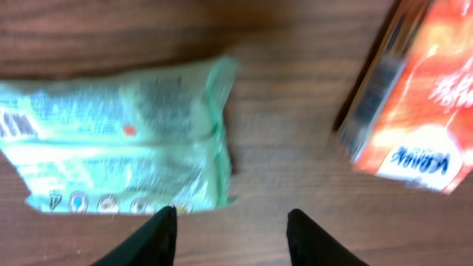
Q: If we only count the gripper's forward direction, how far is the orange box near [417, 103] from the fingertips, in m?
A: 0.017 metres
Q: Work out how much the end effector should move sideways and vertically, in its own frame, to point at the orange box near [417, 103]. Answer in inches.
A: right: 2.8 inches, up: 1.7 inches
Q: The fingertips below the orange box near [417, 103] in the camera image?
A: yes
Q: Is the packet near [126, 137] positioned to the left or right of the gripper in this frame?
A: left
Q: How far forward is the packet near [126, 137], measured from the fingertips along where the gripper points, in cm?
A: 3.3 centimetres
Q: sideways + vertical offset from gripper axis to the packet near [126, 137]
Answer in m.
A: left: 0.053 metres, up: 0.020 metres
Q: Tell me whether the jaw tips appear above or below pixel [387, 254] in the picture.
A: above
